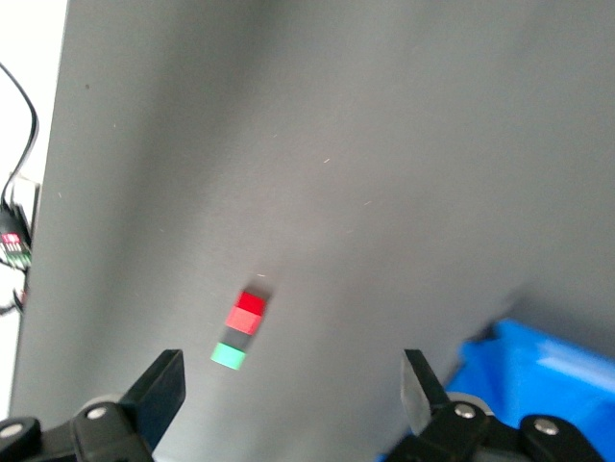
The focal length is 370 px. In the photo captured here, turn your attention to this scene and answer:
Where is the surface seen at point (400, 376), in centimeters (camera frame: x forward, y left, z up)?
(55.1, -13.4, -21.4)

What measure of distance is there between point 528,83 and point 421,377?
37.0 centimetres

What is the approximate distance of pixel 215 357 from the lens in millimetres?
553

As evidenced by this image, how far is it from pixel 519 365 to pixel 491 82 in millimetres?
307

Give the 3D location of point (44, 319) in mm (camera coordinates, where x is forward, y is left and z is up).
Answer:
(552, 398, -130)

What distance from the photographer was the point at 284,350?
1.790ft

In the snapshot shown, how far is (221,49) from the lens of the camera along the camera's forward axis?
0.38 metres

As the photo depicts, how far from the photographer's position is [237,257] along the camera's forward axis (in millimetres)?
485

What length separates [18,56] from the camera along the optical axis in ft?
1.31

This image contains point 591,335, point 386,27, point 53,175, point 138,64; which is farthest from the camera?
point 591,335

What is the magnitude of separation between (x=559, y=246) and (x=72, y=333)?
0.69m

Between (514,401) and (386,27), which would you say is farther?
(514,401)

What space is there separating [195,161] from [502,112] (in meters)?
0.34

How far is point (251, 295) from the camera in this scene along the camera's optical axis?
1.668 feet

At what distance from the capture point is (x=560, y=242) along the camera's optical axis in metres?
0.45

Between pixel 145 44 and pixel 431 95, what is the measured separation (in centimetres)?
30.3

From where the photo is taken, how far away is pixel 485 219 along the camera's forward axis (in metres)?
0.44

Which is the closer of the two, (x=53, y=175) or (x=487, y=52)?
(x=487, y=52)

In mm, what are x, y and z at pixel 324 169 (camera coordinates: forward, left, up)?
(427, -16, 72)

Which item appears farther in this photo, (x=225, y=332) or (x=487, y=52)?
(x=225, y=332)

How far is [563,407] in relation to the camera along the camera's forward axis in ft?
1.77

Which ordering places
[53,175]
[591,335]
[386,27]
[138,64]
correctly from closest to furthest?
[386,27] < [138,64] < [53,175] < [591,335]

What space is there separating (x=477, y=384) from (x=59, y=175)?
57.1cm
